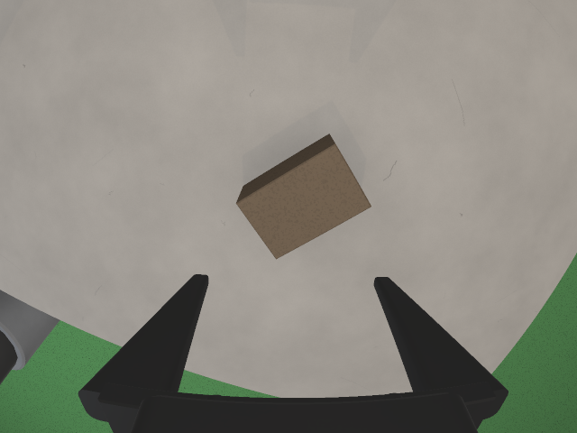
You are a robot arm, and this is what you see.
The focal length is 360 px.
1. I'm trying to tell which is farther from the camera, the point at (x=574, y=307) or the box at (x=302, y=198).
the point at (x=574, y=307)
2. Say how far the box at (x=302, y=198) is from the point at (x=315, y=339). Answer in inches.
5.9 inches
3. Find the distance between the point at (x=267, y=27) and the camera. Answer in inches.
8.5 inches
